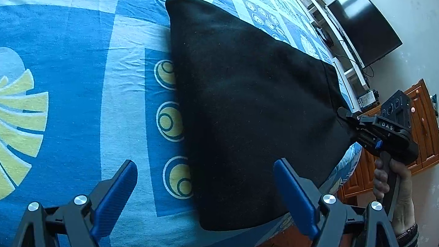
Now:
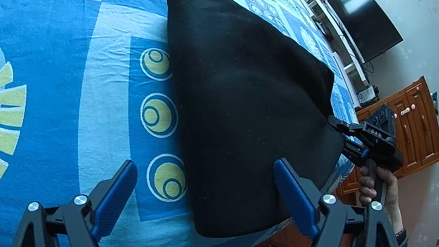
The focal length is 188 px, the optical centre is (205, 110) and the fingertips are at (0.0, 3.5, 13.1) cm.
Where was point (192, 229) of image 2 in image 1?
[198, 224]
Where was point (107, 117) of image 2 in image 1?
[126, 123]
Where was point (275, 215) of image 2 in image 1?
[278, 209]
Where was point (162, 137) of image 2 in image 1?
[176, 141]
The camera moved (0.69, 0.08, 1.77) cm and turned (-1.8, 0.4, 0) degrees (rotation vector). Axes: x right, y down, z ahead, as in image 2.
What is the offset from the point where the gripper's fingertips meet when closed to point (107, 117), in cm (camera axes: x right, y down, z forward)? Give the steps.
Same point in image 1: (126, 123)
Lens distortion: too large to triangulate
Estimated depth: about 11.9 cm
Right of the camera: about -6.9 cm
Down from the camera: about 0.5 cm
From the fingertips = (right, down, depth) - fingertips = (-6.9, 0.5, 11.9) - (0.0, 3.5, 13.1) = (-6.9, -3.0, -1.2) cm
Would the fingertips close on that exact spot? no
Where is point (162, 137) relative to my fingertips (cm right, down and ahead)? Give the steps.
Same point in image 1: (176, 141)
Lens distortion: small
Corrected for the turn = (176, 141) rotated by (1.8, -0.4, 0) degrees = (175, 135)
Shift in x = 175 - 162 = 13 px
Pixels from centre = 175 - 205 = -30 px
Depth = (focal length * move right - pixels from centre * move ahead) / shift = (188 * 0.69 - (-30) * 1.77) / 13 = (129.72 - (-53.1)) / 13 = 182.82 / 13 = 14.1 cm
Right of the camera = (x - centre x) * depth / focal length = (162 - 205) * 14.1 / 188 = -3.2 cm
Down from the camera = (y - centre y) * depth / focal length = (137 - 110) * 14.1 / 188 = 2.0 cm
From the fingertips = (right, down, depth) - fingertips = (-3.2, 2.0, 14.1) - (0.0, 3.5, 13.1) = (-3.2, -1.5, 1.0) cm
Would the fingertips close on that exact spot? maybe
